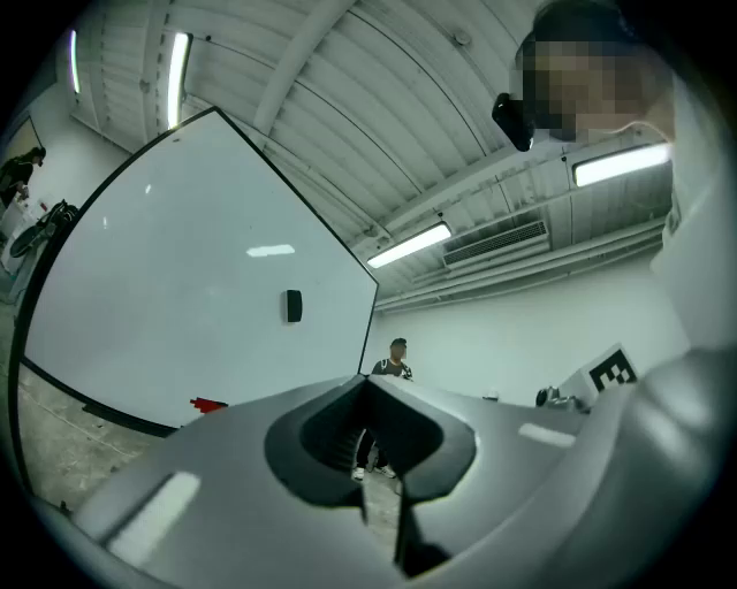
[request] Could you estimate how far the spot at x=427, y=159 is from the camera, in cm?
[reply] Looks like 126.7 centimetres.
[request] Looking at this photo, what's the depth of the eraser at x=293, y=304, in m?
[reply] Its depth is about 0.556 metres.
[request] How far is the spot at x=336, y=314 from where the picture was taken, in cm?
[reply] About 74.5 centimetres.
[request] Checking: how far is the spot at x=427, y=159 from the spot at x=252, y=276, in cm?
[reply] Roughly 164.3 centimetres in a straight line.
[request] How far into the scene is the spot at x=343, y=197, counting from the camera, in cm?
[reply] The camera is 157.9 centimetres from the spot at x=343, y=197.
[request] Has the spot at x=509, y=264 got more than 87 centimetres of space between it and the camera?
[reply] yes
